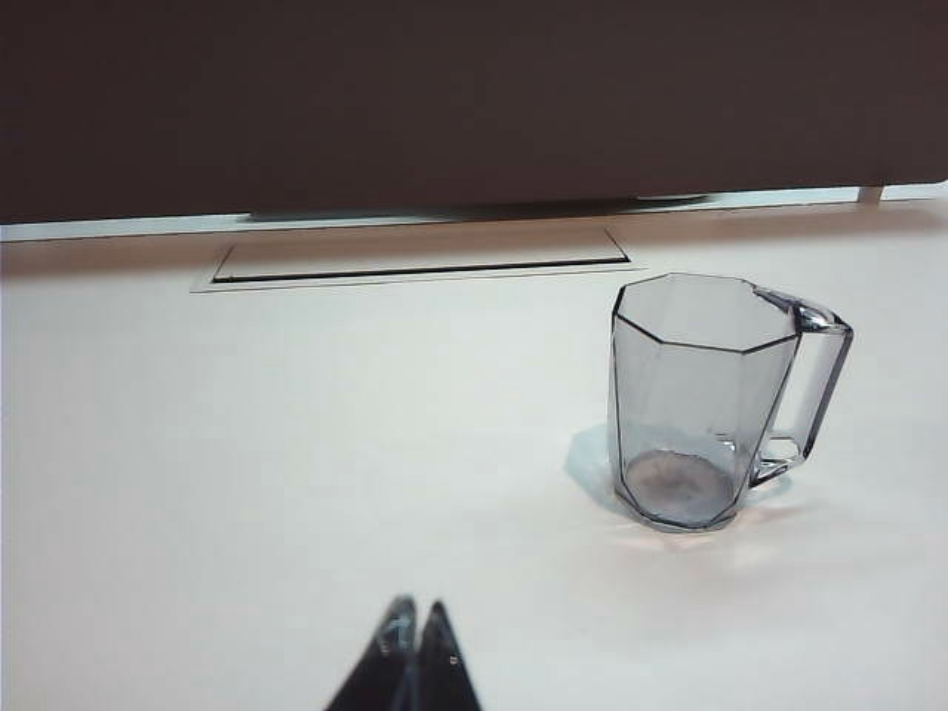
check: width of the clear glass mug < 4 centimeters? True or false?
False.
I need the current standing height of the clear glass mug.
Roughly 10.5 centimeters.
